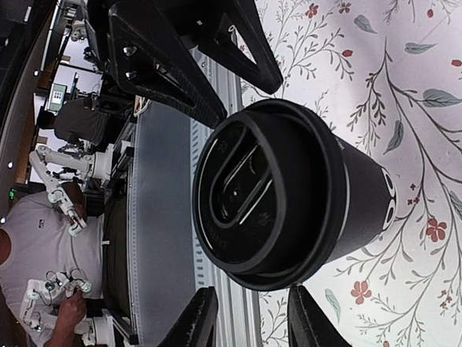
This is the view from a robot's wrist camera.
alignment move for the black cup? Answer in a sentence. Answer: Move 1.3 cm to the right and 3.9 cm up.
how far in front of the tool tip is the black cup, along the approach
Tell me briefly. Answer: About 1.1 cm.
